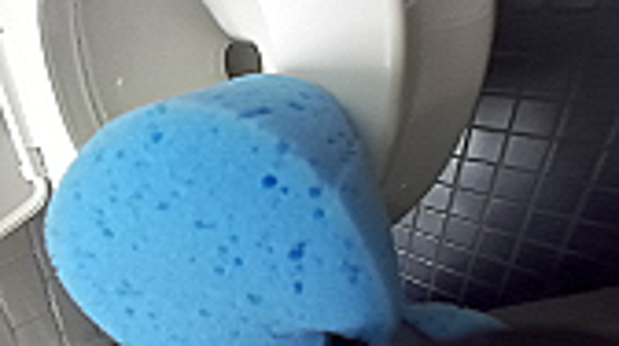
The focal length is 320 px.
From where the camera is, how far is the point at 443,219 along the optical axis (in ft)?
1.829

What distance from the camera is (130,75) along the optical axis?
0.423 metres

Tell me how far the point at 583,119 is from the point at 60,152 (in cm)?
64.7

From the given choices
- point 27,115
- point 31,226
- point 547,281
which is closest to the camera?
point 27,115

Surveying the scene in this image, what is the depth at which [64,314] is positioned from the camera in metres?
0.750

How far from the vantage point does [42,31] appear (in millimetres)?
324

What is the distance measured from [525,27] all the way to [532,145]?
16.0 cm

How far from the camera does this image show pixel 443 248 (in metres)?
0.573

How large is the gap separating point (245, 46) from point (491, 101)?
37.6 cm

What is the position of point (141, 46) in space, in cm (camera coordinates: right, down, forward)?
(-21.0, -17.2, 42.3)

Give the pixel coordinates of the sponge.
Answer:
(222, 211)

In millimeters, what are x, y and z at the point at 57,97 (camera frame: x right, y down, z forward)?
(-267, -86, 351)

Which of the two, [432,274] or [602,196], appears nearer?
[602,196]

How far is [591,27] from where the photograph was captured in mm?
387

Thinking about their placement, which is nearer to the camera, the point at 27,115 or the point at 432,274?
the point at 27,115

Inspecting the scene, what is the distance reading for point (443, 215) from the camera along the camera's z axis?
21.89 inches

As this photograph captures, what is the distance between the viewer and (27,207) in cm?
39.9

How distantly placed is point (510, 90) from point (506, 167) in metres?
0.113
